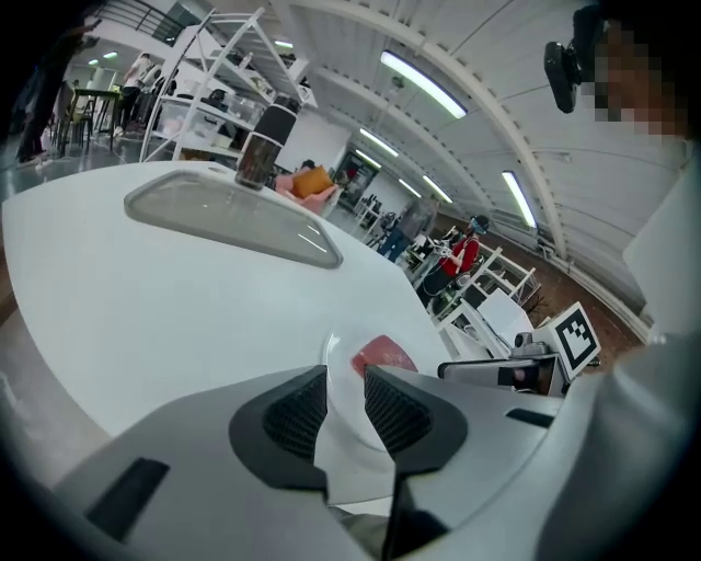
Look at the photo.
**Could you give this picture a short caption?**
Gripper reaching over a white table

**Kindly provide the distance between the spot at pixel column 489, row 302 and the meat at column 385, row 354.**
Approximately 1407 mm

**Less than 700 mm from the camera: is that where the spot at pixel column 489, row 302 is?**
No

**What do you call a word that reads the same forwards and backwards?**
A word that reads the same in both directions is called a palindrome.

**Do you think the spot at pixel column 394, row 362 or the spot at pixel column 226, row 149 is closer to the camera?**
The spot at pixel column 394, row 362

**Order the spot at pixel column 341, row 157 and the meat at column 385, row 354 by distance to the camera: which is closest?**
The meat at column 385, row 354

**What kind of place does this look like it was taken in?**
It looks like a large indoor workshop or lab with a curved white ceiling and long strip lights.

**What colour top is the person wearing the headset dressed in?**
The person is wearing a red top.

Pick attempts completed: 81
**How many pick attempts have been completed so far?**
81 pick attempts

